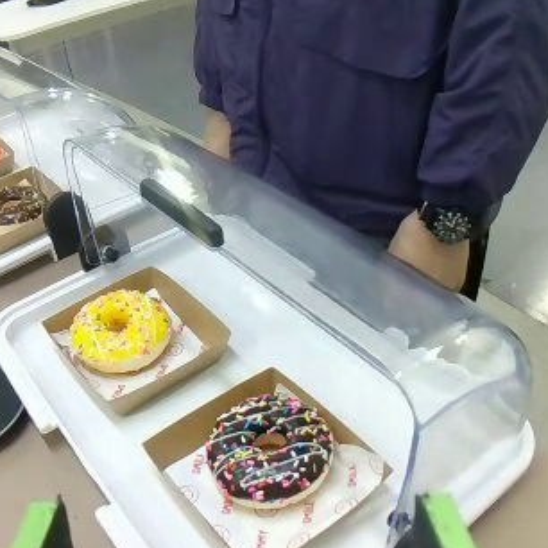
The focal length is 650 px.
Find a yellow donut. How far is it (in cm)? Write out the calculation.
Position in the image: (120, 332)
Opposite edges: (70, 332), (169, 332)
Apparent size = 169 - 70 = 99 px
Real size: about 9.1 cm
Distance = focal length * real size / apparent size = 650 * 9.1 / 99 = 59.7 cm
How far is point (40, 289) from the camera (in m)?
0.71
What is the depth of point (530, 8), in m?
0.45
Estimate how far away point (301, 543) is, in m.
0.40
